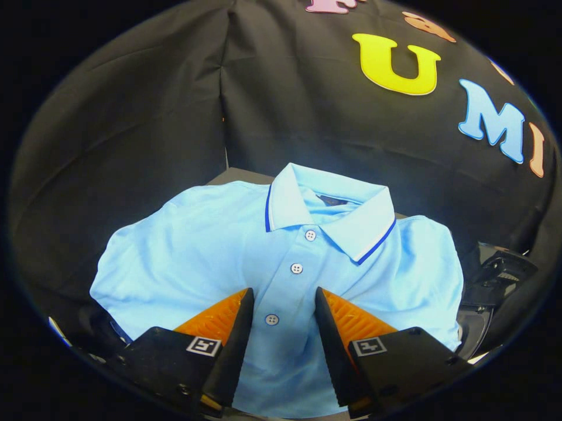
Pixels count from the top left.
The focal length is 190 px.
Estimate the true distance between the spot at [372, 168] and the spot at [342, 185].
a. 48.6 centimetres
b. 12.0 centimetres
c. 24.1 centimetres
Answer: a
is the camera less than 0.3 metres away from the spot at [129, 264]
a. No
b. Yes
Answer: b
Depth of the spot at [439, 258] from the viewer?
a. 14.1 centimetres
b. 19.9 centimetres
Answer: a
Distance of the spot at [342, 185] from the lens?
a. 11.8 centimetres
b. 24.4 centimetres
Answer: b
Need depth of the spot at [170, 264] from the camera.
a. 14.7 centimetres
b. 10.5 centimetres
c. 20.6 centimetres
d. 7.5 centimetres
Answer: a
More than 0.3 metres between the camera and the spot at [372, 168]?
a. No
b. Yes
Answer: b
